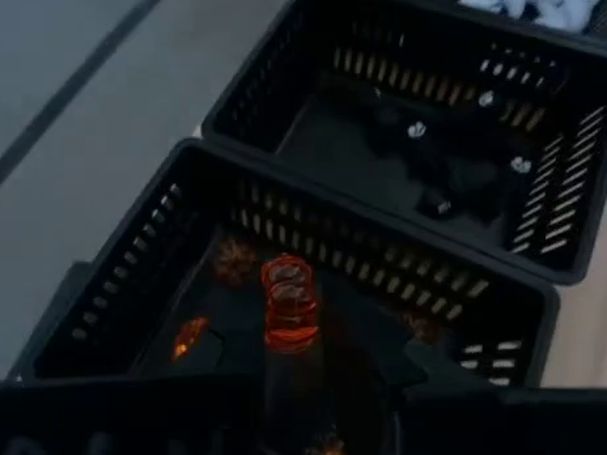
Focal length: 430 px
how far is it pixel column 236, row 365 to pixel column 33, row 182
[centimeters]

About 22.1 centimeters.

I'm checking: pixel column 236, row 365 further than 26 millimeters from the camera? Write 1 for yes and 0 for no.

1

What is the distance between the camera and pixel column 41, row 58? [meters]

Close to 0.263 meters.

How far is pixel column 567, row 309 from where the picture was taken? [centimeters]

Approximately 19.4 centimeters.

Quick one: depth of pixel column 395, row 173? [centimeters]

Around 22.2 centimeters.

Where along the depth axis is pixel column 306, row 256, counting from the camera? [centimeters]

The depth is 20.2 centimeters.

